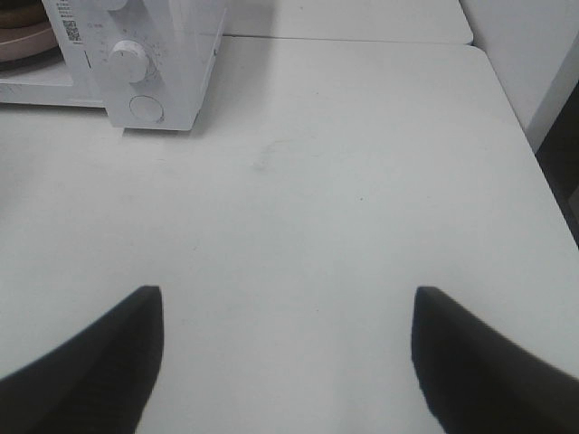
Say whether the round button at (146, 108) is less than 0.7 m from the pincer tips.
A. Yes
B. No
A
